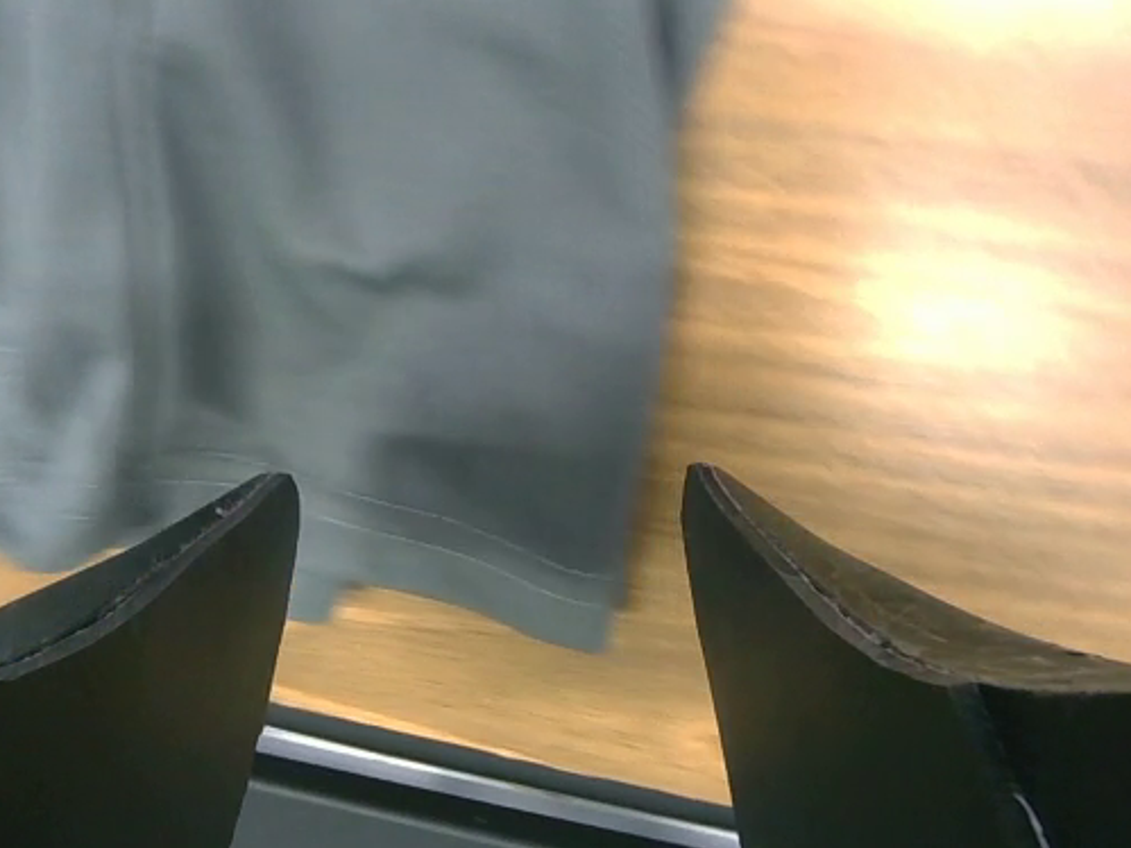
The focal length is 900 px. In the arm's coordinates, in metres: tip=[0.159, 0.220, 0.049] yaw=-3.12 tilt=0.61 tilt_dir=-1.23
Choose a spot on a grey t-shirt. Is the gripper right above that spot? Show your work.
Grey t-shirt: pixel (225, 155)
Where the gripper would land: (515, 448)
Gap right in the image ≈ -0.053 m
Gap up in the image ≈ 0.053 m
Image right, in the arm's axes = (cos(yaw), sin(yaw)) = (cos(-3.12), sin(-3.12)) = (-1.000, -0.022)
Image up, in the arm's axes = (-sin(yaw), cos(yaw)) = (0.022, -1.000)
Move = gap right × image right + gap up × image up = -0.053 × (-1.000, -0.022) + 0.053 × (0.022, -1.000) = (0.054, -0.052) m
Goal = tip + move = (0.159, 0.220) + (0.054, -0.052) = (0.213, 0.168) m
Length of the move = √(0.054² + (-0.052)²) = 0.075 m
Lined up (within 0.02 m)? 0.075 ≥ 0.02, so no
